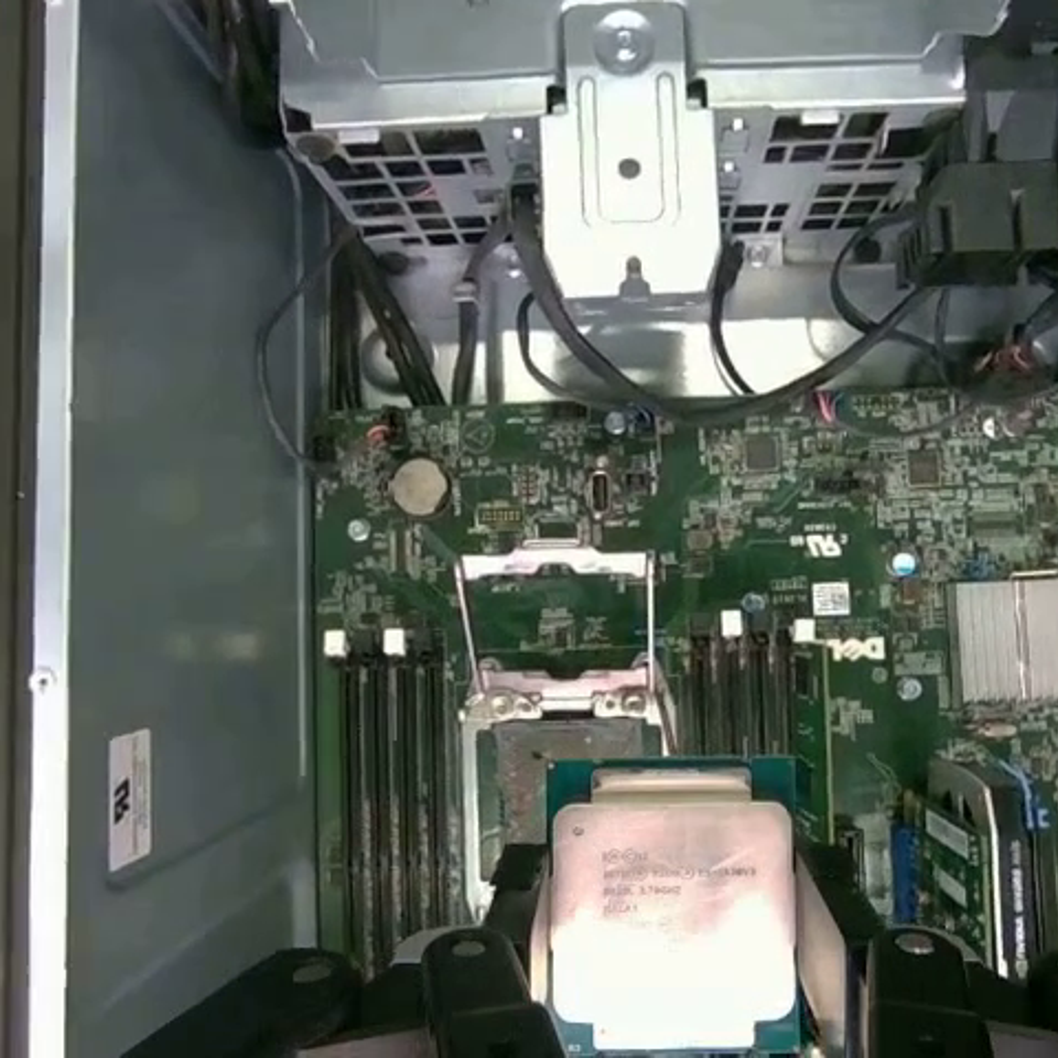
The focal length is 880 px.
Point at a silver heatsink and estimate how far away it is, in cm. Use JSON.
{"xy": [1017, 629], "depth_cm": 30.1}
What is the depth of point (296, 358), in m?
0.311
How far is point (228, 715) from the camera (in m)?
0.252
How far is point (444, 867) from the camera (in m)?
0.305
